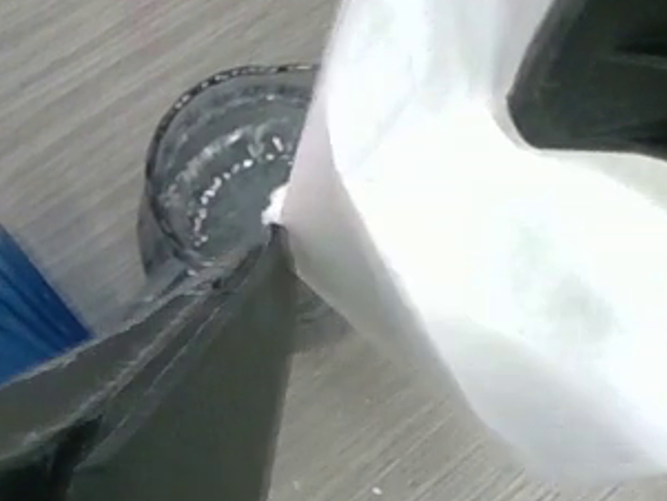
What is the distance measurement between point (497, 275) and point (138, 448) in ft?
0.360

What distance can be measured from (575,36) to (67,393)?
0.356 feet

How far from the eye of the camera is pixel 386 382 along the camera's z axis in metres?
0.418

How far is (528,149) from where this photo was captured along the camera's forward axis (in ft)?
0.636

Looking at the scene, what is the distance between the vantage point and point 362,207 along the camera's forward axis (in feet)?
0.607

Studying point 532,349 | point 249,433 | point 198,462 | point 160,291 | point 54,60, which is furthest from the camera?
point 54,60

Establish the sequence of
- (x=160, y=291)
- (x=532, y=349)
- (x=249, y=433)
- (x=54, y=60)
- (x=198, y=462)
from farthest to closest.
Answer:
1. (x=54, y=60)
2. (x=160, y=291)
3. (x=532, y=349)
4. (x=249, y=433)
5. (x=198, y=462)

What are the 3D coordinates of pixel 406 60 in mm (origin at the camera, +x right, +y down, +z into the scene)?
(14, -37, 185)

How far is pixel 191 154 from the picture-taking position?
352mm

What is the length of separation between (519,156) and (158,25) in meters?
0.297

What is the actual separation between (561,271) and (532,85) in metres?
0.038

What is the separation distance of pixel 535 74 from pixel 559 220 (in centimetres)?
3.2

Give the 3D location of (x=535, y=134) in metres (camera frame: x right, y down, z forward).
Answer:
(0.040, -0.023, 0.188)

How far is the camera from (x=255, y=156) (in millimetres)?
386

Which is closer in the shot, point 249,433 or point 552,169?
point 249,433

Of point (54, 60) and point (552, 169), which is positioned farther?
point (54, 60)

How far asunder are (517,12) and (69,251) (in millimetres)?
290

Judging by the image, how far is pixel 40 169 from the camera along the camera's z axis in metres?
0.440

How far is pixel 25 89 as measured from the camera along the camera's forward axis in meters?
0.448

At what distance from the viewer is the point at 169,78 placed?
44.8 centimetres

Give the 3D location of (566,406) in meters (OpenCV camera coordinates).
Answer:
(0.045, 0.030, 0.182)

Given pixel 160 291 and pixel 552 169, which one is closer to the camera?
pixel 552 169

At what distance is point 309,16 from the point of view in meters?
0.454
